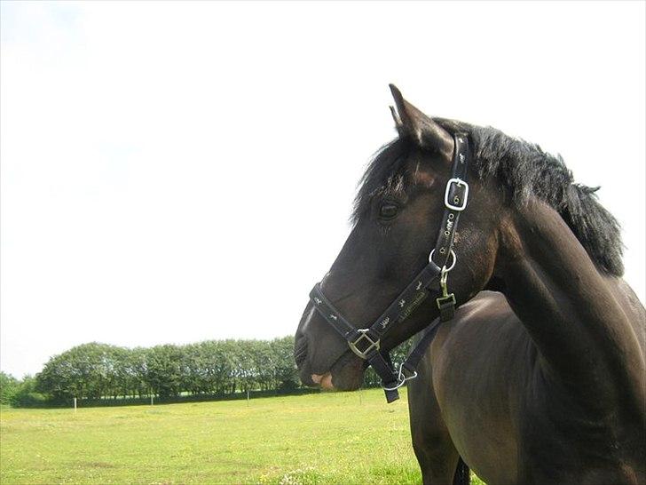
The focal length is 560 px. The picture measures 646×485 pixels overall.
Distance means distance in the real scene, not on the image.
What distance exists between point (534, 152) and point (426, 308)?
1051 mm

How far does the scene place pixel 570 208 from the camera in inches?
116

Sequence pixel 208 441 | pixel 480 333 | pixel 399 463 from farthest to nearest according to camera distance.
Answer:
pixel 208 441, pixel 399 463, pixel 480 333

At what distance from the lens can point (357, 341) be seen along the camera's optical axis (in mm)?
2602

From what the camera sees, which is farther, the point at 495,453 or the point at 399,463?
the point at 399,463

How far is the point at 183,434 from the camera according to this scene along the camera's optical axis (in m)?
31.8

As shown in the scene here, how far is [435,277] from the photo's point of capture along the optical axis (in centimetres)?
258

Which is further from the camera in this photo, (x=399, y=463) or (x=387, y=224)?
(x=399, y=463)

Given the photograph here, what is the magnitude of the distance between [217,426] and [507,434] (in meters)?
35.6

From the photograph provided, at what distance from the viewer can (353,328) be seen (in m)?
2.61

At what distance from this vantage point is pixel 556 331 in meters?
2.74

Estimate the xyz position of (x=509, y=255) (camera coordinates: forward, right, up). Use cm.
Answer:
(273, 91, -6)

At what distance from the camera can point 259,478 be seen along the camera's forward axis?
13.9m

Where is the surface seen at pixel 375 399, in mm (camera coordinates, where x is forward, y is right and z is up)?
(55750, 5229, -15511)

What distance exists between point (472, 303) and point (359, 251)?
3.42m

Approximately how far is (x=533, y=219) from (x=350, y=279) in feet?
3.12

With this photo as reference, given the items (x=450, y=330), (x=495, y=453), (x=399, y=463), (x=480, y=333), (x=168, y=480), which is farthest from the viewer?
(x=168, y=480)

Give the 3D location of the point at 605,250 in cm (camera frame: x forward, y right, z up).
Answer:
(297, 149, -4)

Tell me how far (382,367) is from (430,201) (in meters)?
0.83

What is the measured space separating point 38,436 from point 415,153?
3722 cm

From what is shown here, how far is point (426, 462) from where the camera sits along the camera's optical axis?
20.1 ft

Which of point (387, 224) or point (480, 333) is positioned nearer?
point (387, 224)

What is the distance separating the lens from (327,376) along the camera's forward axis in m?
2.65
